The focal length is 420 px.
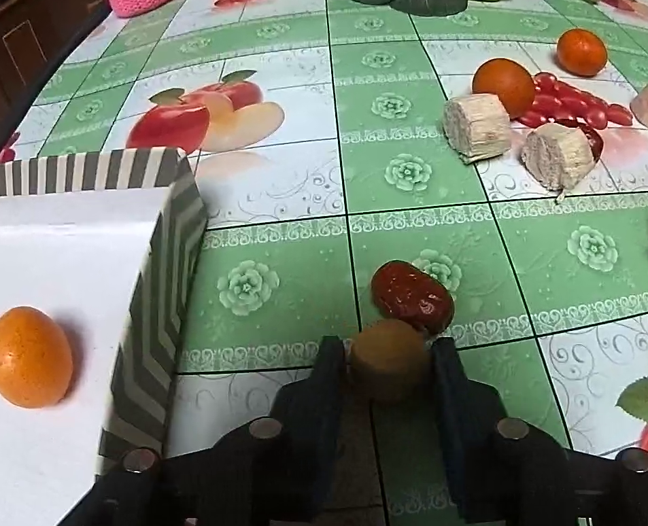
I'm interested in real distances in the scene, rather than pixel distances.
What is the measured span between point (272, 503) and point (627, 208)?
0.180 metres

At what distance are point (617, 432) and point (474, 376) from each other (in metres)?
0.053

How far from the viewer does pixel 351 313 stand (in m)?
0.140

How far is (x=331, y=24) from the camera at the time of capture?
0.260 metres

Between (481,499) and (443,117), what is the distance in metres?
0.174

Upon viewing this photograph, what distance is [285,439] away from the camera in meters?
0.079

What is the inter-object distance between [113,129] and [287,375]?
186mm

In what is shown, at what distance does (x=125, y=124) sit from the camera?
22.1 centimetres

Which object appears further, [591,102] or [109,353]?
[591,102]

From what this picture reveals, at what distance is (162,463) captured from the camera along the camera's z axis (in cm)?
7.6

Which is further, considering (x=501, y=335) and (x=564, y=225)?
(x=564, y=225)

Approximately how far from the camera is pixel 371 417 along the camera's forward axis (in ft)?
0.388

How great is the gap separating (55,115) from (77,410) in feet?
0.735

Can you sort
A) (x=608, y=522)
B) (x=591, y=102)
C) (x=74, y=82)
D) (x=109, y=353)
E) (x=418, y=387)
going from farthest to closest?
(x=74, y=82) > (x=591, y=102) > (x=109, y=353) > (x=418, y=387) > (x=608, y=522)

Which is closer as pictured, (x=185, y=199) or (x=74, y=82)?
(x=185, y=199)

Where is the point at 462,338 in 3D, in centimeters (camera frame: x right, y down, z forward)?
(4.5, 2.5, 12.9)

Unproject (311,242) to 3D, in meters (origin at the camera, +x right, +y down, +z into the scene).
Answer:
(-0.005, -0.008, 0.158)

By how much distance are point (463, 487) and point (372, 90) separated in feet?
0.639

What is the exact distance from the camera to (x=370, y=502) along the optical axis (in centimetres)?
10.4

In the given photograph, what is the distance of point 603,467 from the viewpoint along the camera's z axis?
0.063 metres

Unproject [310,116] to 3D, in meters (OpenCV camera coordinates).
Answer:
(-0.008, -0.073, 0.201)

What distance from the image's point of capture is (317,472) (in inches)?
2.91

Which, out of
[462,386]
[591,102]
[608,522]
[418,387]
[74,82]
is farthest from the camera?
[74,82]
